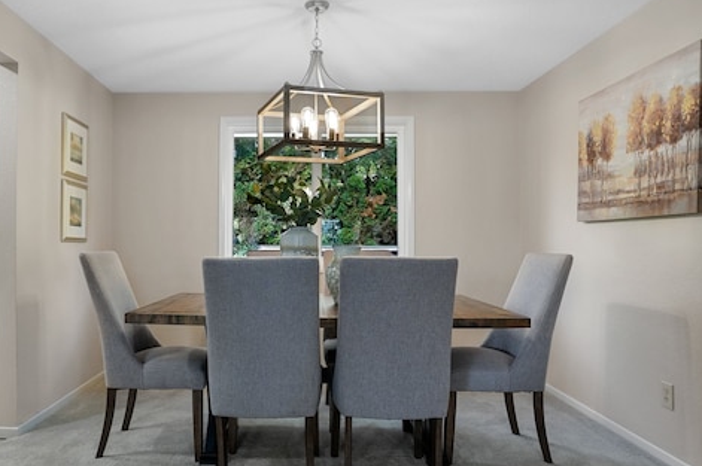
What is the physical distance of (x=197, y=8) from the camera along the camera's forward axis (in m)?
2.99

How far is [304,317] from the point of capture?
6.93 ft

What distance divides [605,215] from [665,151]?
0.58 m

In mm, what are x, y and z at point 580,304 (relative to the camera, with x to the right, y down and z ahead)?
(1459, 461, 3769)

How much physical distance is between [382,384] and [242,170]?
9.80ft

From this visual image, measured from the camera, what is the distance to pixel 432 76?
432 centimetres

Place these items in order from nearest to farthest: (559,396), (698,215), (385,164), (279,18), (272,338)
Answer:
1. (272,338)
2. (698,215)
3. (279,18)
4. (559,396)
5. (385,164)

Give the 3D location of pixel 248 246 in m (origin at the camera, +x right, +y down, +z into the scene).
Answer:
(-0.87, 0.11, 4.76)

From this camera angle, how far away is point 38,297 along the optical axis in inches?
125

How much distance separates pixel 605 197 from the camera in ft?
11.1

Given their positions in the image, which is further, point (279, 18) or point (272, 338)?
point (279, 18)

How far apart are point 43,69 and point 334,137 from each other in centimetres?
190

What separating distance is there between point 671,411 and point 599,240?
1.07 metres

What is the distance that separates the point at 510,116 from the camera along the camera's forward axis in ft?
15.6

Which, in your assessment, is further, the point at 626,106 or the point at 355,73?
the point at 355,73

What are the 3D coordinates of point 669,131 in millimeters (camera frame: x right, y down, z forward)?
(1496, -475, 2842)

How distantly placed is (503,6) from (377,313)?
6.26ft

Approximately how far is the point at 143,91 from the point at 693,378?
4124 millimetres

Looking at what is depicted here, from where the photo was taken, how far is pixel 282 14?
3.11m

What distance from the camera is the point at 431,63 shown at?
400 centimetres

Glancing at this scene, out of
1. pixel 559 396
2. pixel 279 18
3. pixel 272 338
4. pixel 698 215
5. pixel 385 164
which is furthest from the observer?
pixel 385 164

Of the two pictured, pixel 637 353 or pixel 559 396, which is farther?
pixel 559 396

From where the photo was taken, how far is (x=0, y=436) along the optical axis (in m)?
2.84
